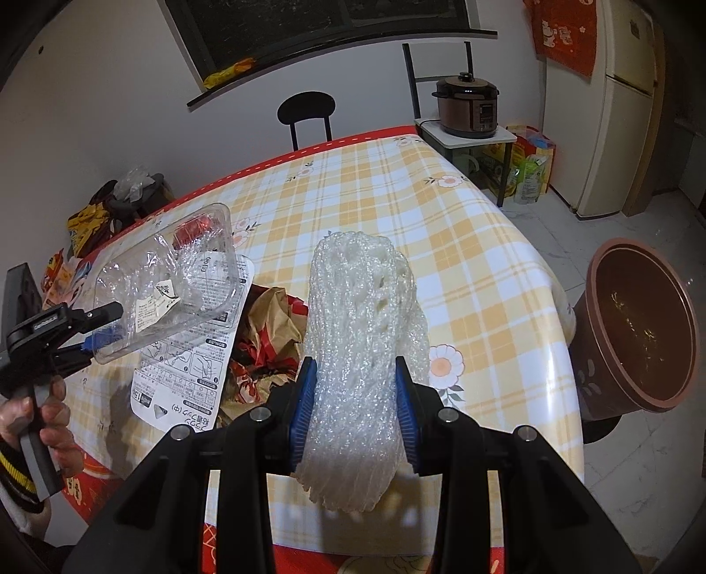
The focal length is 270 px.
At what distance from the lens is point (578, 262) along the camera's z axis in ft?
3.17

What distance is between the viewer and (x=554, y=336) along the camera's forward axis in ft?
0.53

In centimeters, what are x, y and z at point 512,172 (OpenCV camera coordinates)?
(84.7, -63.6, 114.0)

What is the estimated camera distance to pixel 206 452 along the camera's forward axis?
0.06 meters

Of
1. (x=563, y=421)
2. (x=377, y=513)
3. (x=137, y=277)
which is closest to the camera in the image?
(x=563, y=421)

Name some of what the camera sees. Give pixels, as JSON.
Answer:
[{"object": "foam net", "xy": [362, 318]}, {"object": "brown bin", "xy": [640, 326]}]

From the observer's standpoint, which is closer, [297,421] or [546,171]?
[297,421]

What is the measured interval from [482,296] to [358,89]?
1.28 meters

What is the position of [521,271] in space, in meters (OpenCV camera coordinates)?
(0.145, -0.019, 0.199)

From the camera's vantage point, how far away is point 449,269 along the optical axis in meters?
0.25

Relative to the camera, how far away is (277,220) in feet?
1.27

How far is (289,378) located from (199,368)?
0.07 m

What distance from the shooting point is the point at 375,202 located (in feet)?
1.15

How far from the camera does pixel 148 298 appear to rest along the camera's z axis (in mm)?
203

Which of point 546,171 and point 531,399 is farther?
point 546,171

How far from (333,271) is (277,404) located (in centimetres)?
7.2

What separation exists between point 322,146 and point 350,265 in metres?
0.47

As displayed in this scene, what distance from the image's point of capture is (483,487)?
0.04m
